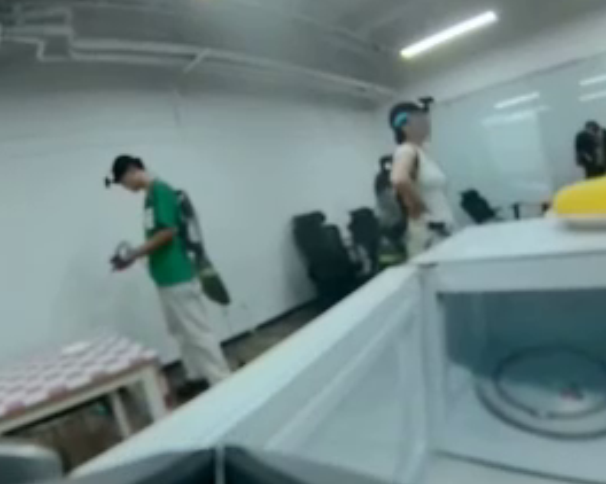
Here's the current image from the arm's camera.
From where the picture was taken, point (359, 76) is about 5.266 m away.
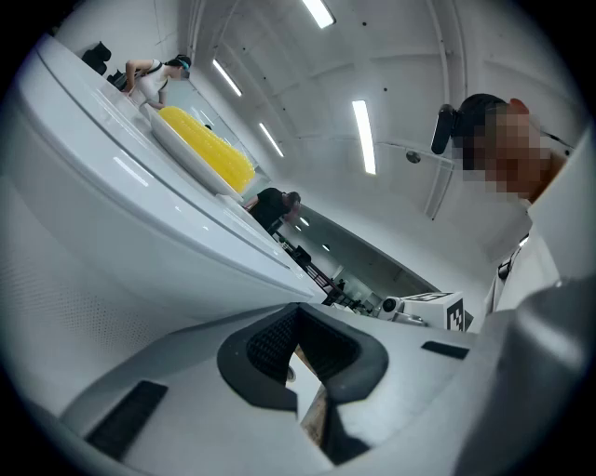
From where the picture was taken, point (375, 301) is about 5.110 m away.
